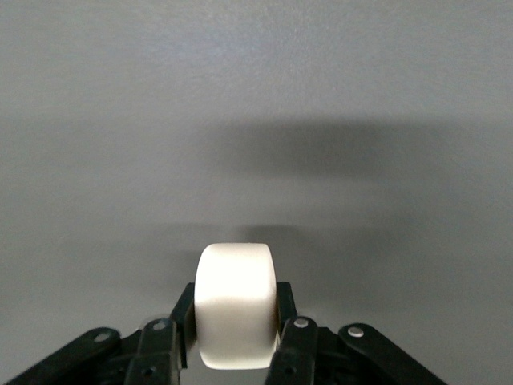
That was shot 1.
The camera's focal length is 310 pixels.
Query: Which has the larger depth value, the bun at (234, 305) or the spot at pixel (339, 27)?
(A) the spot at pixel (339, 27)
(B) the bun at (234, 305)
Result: (A) the spot at pixel (339, 27)
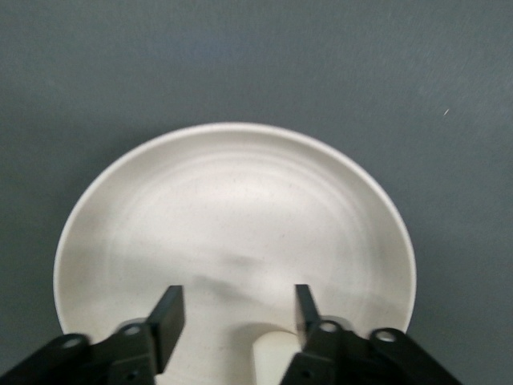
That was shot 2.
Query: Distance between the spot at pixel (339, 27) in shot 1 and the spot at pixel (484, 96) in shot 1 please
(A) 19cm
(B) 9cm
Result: (B) 9cm
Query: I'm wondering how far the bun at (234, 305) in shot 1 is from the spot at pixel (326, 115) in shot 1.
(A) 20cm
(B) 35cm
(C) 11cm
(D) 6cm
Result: (C) 11cm
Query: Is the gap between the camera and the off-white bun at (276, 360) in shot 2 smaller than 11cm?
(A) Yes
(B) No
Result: (B) No
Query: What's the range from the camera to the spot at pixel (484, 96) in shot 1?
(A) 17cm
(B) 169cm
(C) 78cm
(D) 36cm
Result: (A) 17cm
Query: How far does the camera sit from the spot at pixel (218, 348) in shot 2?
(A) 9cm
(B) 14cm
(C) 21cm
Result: (C) 21cm
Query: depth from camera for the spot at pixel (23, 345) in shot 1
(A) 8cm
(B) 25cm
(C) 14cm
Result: (B) 25cm
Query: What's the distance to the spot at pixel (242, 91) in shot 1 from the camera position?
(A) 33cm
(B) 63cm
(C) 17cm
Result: (C) 17cm
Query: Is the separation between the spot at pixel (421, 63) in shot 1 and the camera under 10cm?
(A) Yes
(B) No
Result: (B) No
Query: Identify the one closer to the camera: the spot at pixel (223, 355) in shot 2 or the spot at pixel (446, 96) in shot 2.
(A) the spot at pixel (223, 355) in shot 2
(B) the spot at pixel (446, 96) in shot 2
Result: (B) the spot at pixel (446, 96) in shot 2
